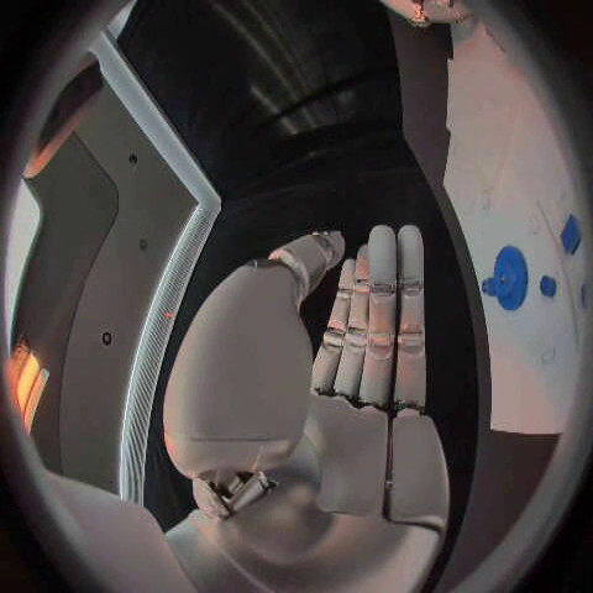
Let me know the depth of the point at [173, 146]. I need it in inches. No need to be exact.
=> 43 inches.
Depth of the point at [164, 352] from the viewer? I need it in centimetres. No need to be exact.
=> 113 centimetres.
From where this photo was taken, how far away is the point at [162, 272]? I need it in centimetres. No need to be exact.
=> 117 centimetres.
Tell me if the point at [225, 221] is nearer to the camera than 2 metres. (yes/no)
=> Yes.
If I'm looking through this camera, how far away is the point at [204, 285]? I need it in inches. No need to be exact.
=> 47 inches.
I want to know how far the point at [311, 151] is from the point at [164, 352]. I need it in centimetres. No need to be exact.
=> 177 centimetres.
